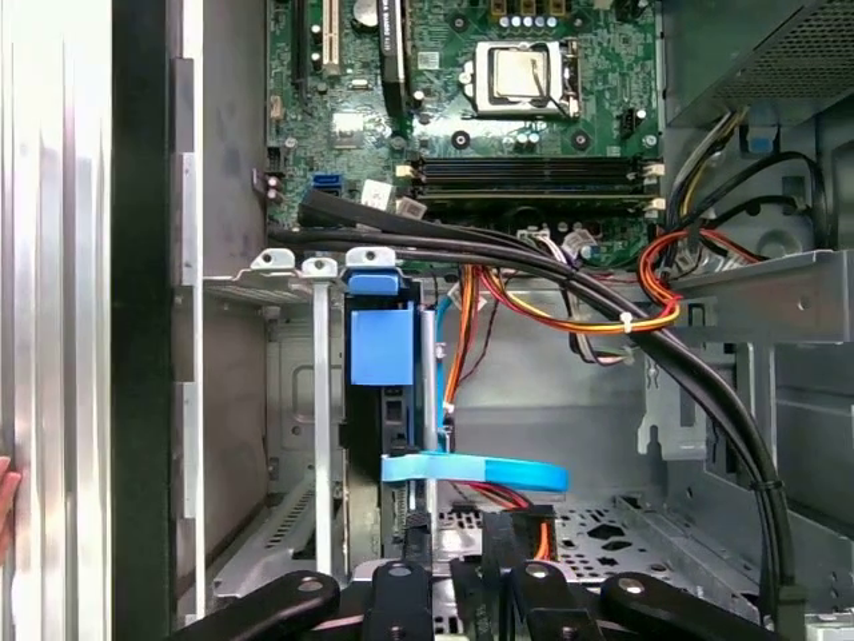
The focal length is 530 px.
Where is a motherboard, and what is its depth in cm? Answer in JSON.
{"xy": [502, 114], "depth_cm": 32.3}
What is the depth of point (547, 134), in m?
0.326
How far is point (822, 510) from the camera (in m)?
0.256
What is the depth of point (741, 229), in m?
0.337
